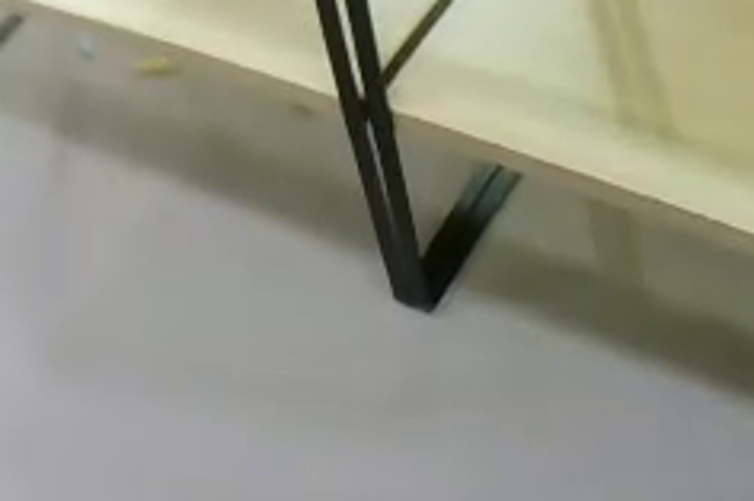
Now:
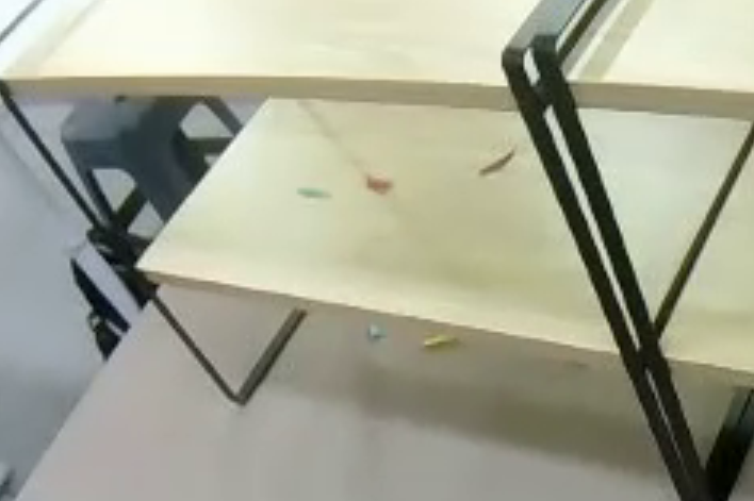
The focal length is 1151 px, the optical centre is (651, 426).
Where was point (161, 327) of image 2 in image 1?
out of view
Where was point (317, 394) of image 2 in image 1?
[17, 113]
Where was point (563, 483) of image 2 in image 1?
[264, 245]
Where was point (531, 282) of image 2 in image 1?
[259, 3]
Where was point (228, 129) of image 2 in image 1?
out of view
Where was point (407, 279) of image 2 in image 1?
out of view
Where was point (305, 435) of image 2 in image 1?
out of view
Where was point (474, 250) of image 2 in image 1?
out of view
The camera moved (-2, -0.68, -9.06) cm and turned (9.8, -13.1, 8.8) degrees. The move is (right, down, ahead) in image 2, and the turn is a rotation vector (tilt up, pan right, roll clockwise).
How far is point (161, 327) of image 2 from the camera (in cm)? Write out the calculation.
Match in image 1: out of view, so can't triangulate
Depth by eye ≈ 96.9 cm
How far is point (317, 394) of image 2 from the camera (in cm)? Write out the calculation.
Match in image 1: (17, 113)
Lens distortion: too large to triangulate
Depth by eye ≈ 87.0 cm
